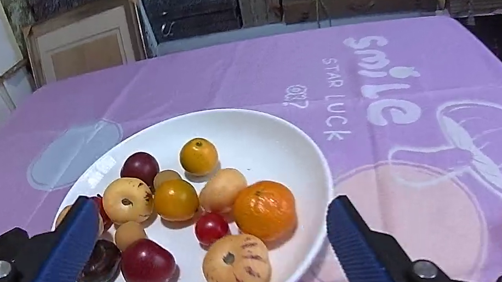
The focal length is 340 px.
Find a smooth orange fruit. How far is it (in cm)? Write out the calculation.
Pixel: (264, 208)
Edges: (237, 225), (294, 197)
Span in pixels = √((294 − 237)² + (225 − 197)²) = 64 px
True span ≈ 4.7 cm
Depth = focal length × true span ÷ span in pixels = 340 × 4.7 ÷ 64 = 25.0 cm
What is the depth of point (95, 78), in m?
0.705
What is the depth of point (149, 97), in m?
0.545
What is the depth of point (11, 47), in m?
1.440
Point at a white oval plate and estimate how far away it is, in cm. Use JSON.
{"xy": [258, 144], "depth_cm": 34.0}
